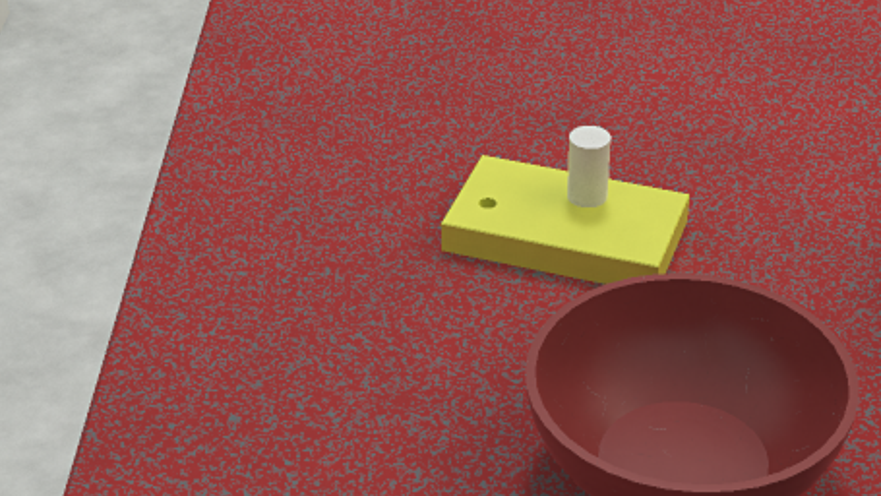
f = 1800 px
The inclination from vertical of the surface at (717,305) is 14 deg.
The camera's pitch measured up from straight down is 53 deg.
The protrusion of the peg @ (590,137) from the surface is 2.5 cm.
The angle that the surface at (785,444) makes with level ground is 40 deg.
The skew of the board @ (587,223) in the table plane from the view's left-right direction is 20 deg.
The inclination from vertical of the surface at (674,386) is 52 deg.
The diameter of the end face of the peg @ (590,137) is 1.5 cm.
